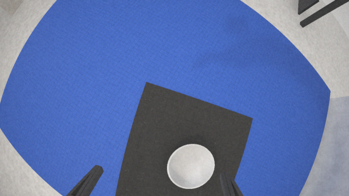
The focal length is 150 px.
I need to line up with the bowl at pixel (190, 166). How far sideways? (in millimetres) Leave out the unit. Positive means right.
26
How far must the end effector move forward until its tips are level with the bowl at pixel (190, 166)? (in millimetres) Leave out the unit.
169
